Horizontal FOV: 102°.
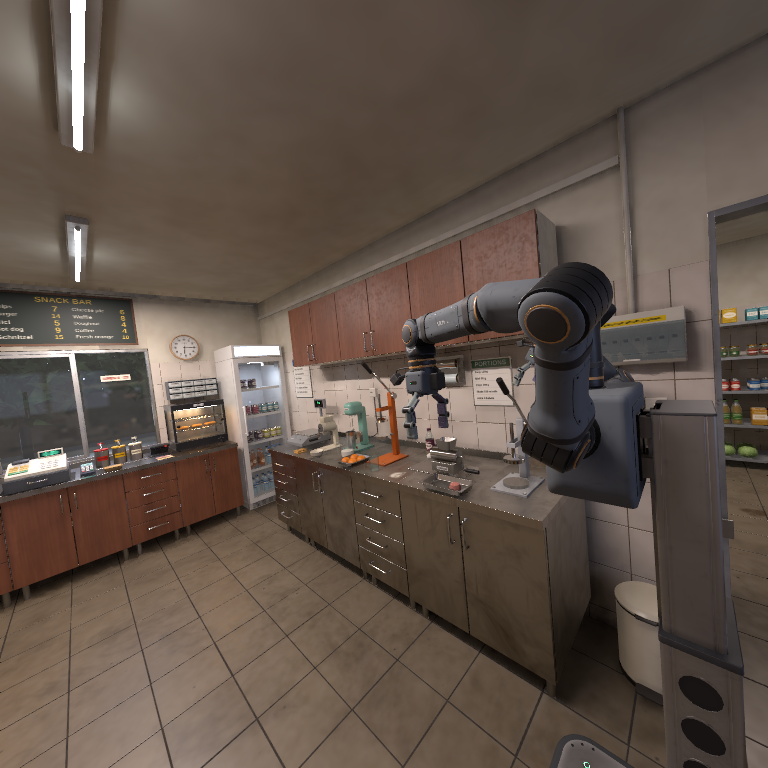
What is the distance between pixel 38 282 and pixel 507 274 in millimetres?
3961

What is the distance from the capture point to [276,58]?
41.01 inches

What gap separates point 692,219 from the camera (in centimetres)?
130.6

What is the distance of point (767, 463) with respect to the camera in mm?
3522

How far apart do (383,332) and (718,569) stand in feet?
6.259

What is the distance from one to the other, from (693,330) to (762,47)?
3.387ft

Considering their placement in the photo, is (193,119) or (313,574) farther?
(313,574)

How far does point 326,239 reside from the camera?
2.482 metres

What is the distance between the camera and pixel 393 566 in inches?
75.36

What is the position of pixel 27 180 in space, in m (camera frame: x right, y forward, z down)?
(-1.735, 1.495, -0.990)

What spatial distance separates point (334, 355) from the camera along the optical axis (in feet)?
8.727

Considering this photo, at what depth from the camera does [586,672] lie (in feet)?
4.753

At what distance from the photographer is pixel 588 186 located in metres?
1.544

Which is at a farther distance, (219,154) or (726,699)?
(219,154)

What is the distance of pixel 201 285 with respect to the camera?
3.308m

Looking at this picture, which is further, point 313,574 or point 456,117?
point 313,574

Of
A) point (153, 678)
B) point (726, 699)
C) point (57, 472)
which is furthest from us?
point (57, 472)

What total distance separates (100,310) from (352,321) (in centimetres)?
275.8

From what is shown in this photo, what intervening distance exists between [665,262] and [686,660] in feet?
4.917

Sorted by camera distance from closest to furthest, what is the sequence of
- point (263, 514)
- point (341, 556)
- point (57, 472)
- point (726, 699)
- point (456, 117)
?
point (726, 699) < point (456, 117) < point (341, 556) < point (57, 472) < point (263, 514)

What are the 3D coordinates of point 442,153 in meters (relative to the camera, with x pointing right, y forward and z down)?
(0.304, 1.598, -1.199)

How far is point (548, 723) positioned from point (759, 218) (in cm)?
454.2

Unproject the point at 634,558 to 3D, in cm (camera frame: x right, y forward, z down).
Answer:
(128.0, 157.0, 89.2)
